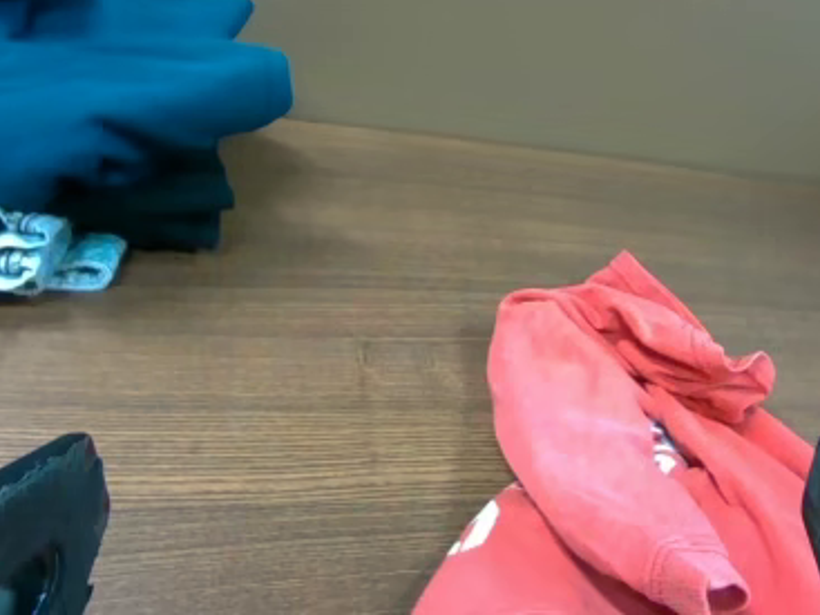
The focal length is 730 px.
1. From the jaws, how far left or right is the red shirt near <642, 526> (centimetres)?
About 6.5 centimeters to the right, I think.
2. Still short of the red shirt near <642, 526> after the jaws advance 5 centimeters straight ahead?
Yes.
